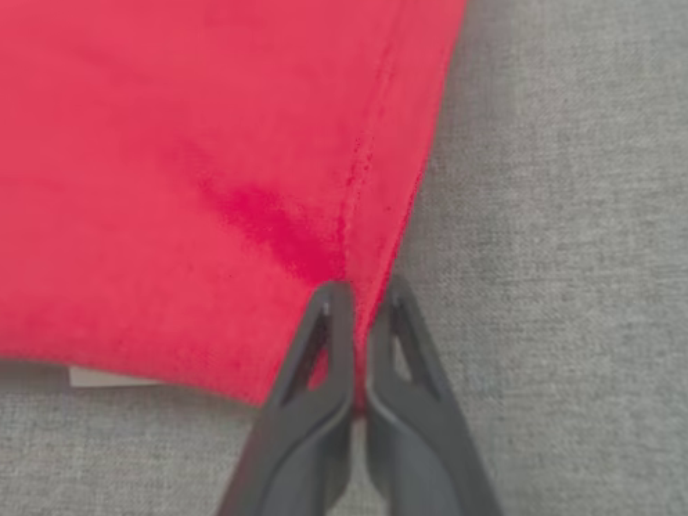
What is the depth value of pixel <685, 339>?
4.8 in.

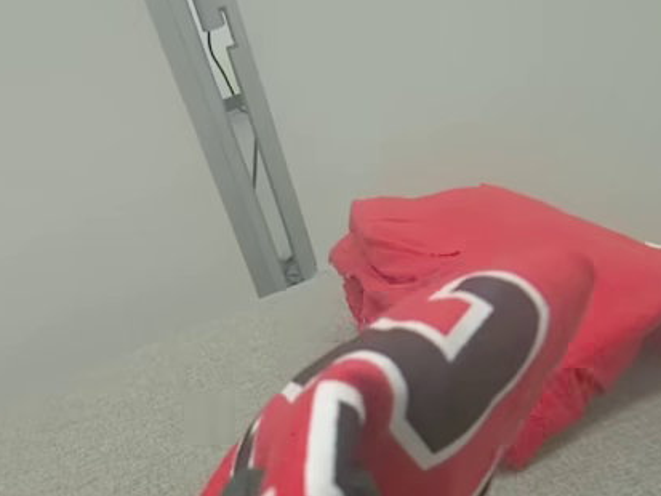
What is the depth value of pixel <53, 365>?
29.5 in.

